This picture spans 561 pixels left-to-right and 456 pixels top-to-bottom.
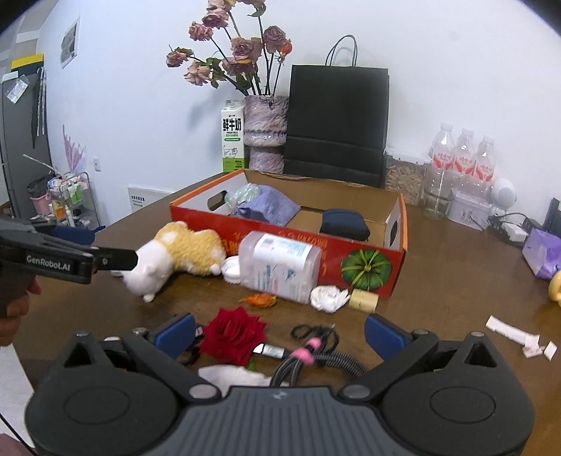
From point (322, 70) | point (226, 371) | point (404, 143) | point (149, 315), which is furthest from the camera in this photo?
point (404, 143)

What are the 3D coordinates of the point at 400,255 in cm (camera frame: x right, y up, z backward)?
(13.0, -0.2, -26.4)

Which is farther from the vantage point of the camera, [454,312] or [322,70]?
[322,70]

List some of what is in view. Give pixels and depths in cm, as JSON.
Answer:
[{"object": "red rose", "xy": [232, 334], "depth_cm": 21.5}]

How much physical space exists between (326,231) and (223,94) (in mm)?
719

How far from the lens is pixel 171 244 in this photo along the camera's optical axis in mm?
311

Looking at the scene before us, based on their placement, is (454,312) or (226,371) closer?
(226,371)

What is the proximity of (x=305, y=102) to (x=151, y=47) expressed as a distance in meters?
0.846

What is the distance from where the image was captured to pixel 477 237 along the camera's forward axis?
1.506 ft

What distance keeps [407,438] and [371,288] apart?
10.83 inches

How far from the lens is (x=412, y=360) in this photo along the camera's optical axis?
6.8 centimetres

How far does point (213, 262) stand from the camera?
31.3 cm

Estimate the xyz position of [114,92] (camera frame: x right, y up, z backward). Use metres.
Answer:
(-0.882, 0.854, -0.976)

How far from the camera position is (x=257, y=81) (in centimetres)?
57.4

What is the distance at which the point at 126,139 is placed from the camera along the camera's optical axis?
3.570 ft

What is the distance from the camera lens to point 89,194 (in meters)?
1.489

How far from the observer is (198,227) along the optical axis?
35.8 cm

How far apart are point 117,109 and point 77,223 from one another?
973 millimetres
